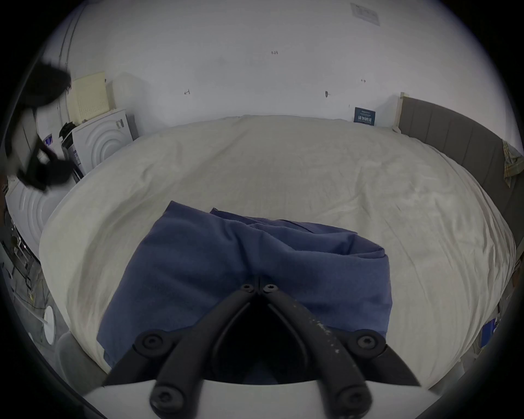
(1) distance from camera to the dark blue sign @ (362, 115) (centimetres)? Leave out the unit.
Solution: 82.7
